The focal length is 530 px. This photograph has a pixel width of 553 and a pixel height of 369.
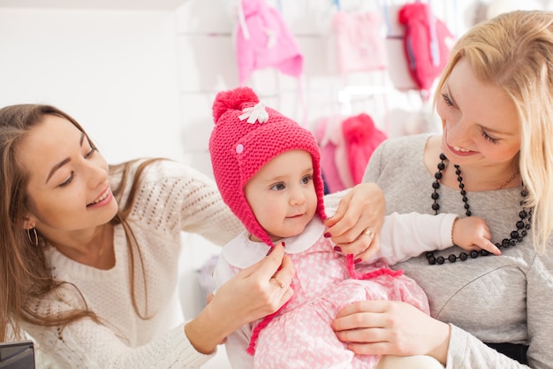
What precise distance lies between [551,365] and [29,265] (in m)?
1.24

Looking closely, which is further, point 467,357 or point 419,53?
point 419,53

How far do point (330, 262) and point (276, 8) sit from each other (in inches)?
76.7

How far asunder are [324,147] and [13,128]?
1796mm

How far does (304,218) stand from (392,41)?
7.23ft

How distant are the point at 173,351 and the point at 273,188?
0.45 metres

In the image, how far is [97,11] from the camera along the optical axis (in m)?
2.30

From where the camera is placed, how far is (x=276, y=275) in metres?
1.10

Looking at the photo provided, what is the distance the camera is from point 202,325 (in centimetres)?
117

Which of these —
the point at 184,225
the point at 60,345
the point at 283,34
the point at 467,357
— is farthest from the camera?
the point at 283,34

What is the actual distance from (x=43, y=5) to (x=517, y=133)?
73.9 inches

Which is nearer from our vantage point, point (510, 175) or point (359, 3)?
point (510, 175)

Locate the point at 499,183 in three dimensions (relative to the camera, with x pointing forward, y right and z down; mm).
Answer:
(1195, 507, -2)

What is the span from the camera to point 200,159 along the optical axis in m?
2.62

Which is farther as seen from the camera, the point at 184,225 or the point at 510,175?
the point at 184,225

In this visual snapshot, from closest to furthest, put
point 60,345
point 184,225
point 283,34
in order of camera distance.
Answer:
point 60,345 < point 184,225 < point 283,34

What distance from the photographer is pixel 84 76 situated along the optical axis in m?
2.31

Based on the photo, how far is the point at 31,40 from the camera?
2.20m

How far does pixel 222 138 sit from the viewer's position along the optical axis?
115 cm

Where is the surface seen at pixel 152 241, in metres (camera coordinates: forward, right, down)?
(1.58, -0.37, 0.17)

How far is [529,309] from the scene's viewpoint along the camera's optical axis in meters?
1.09

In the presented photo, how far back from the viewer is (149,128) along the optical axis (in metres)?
2.46

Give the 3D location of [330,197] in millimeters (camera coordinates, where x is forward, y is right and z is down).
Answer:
(1449, 150, 36)
